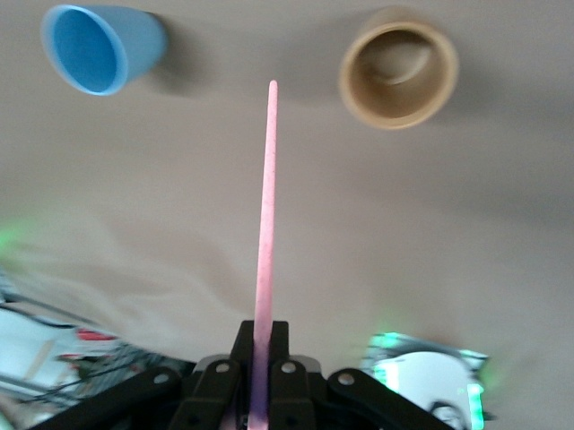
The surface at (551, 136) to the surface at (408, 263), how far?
24.2 cm
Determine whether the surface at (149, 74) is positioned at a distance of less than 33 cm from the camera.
no
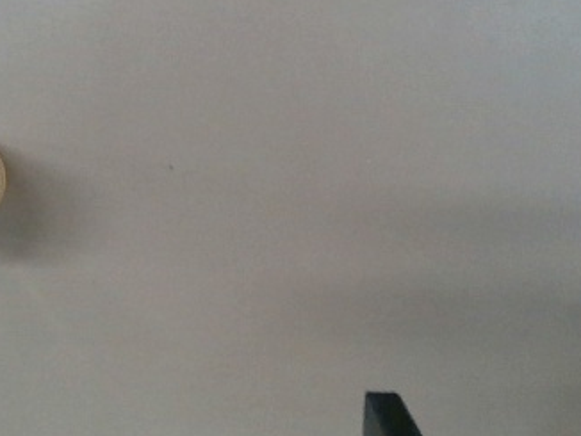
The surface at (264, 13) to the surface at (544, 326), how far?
35.2 cm
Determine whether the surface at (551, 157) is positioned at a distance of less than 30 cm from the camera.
no
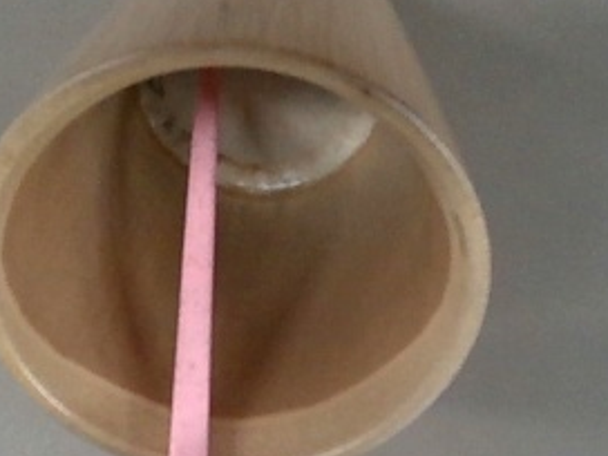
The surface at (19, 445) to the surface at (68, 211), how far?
16.8 cm
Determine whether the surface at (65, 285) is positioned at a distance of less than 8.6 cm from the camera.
no
